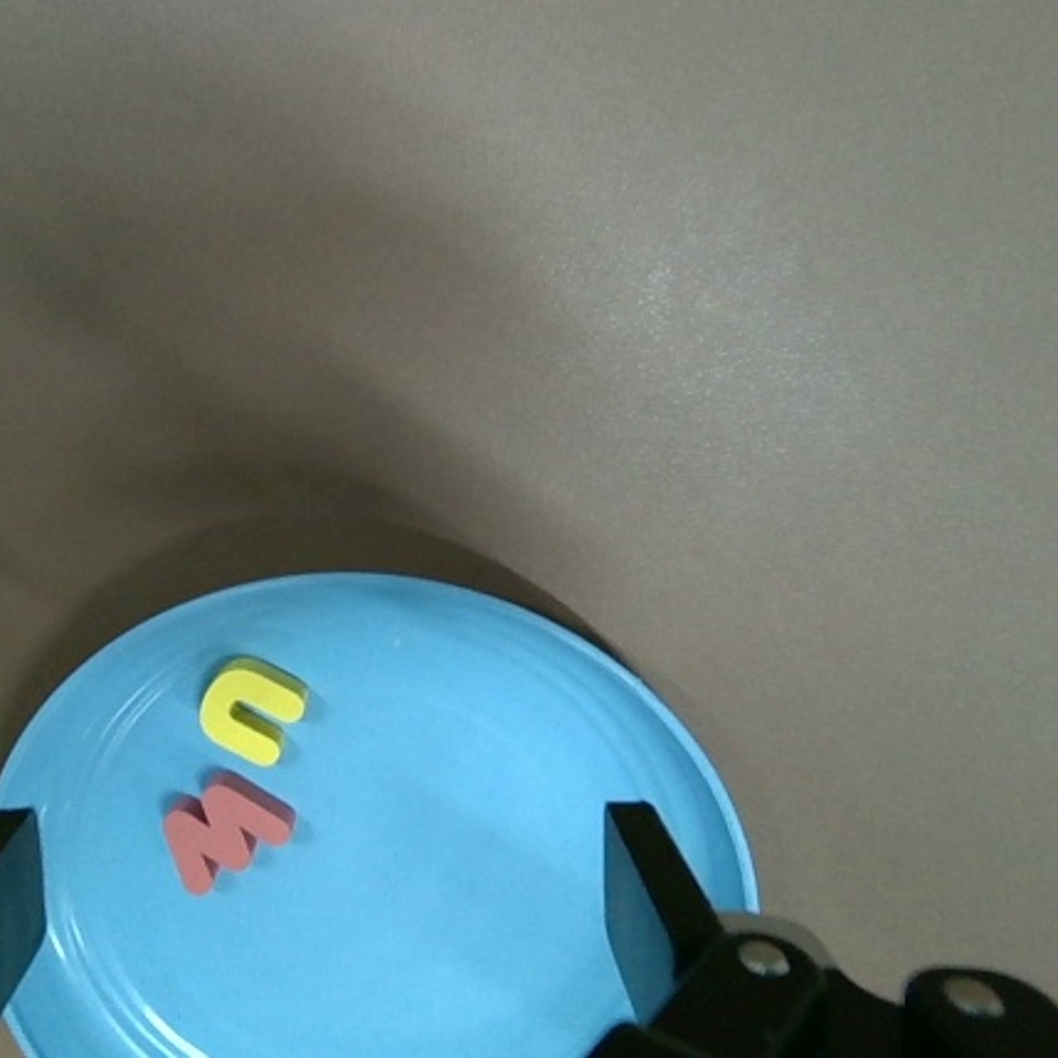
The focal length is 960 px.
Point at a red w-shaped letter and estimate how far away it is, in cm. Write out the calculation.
Location: (215, 829)
Edge pixels: (204, 792), (249, 863)
Apparent size = sqrt((249 - 204)**2 + (863 - 792)**2) = 84 px
True size ~ 2.3 cm
Distance from the camera = focal length * true size / apparent size = 960 * 2.3 / 84 = 26.3 cm
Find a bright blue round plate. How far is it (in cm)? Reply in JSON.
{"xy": [422, 921], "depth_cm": 25.7}
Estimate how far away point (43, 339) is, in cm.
23.2
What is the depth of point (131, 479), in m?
0.239
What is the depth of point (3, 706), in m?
0.256
